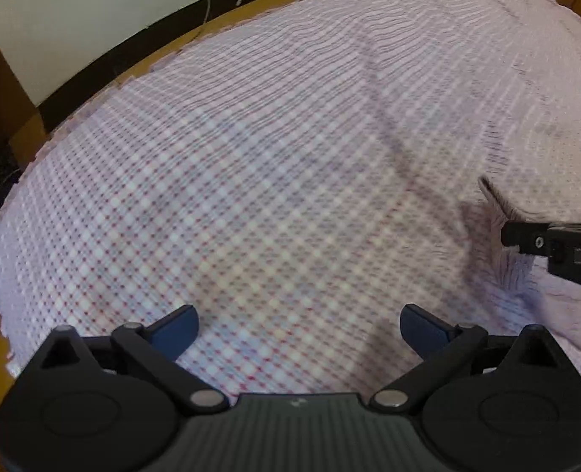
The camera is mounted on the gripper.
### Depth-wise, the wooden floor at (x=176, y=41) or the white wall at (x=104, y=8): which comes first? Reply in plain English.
The white wall is nearer.

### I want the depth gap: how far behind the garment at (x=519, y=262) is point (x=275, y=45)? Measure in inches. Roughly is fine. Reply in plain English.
by 3 inches

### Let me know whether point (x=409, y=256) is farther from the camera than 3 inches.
yes

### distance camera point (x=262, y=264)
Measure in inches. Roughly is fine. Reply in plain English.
7 inches.

